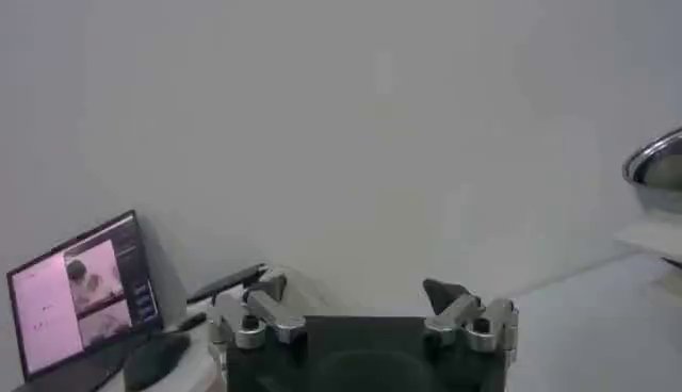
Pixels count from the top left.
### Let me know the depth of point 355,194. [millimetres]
655 mm.

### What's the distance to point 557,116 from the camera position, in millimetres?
565 mm.

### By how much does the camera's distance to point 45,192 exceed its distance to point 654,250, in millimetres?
516 mm.

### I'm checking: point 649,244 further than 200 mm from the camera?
Yes.

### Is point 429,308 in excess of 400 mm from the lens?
Yes.

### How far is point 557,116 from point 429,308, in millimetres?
402 mm.

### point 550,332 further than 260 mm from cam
Yes.

